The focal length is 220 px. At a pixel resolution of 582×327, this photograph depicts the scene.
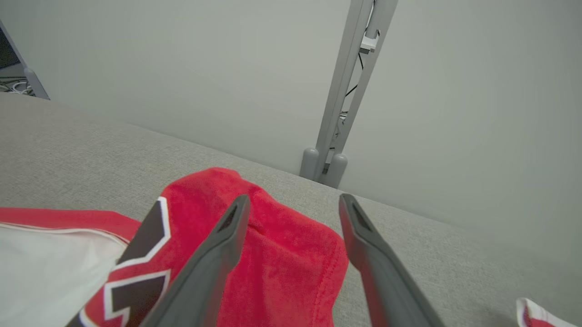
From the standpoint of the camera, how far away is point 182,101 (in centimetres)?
63.1

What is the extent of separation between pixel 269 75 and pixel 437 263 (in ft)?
1.519

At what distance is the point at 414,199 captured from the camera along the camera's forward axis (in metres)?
0.572

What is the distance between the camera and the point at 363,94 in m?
0.461

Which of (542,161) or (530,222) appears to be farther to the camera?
(530,222)

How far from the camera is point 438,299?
187mm

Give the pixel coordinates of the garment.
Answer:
(282, 273)

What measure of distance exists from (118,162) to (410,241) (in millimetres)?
338

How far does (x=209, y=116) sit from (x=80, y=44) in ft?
1.226

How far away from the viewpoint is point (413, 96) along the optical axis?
0.431 metres

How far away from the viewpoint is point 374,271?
0.068 m

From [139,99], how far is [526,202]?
3.433 feet

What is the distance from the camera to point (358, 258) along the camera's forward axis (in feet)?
0.264

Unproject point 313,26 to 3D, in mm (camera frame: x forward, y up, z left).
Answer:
(409, 285, -44)

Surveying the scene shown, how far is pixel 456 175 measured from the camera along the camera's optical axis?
495 millimetres

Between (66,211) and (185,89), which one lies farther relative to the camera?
(185,89)

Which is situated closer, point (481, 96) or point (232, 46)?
point (481, 96)

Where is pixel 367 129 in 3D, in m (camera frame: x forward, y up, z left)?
(0.505, 0.118, -0.174)
